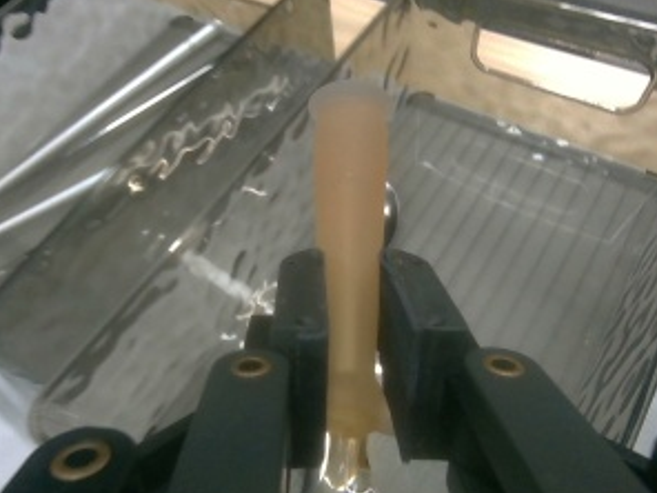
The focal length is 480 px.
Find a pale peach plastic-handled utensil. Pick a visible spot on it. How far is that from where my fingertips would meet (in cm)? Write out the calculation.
Where the fingertips would meet: at (346, 284), depth: about 11.2 cm
Pale peach plastic-handled utensil: at (349, 212), depth: about 9.0 cm
Forward = object depth - fingertip depth = 9.0 - 11.2 = -2.2 cm
Right of the fingertips: about -0.1 cm
Down from the fingertips: about -1.5 cm
Straight-line distance = sqrt(forward^2 + right^2 + down^2) = sqrt((-2.2)^2 + (-0.1)^2 + (-1.5)^2) = 2.7 cm
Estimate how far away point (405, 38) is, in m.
0.26
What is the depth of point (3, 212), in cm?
29.7
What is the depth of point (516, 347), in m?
0.22
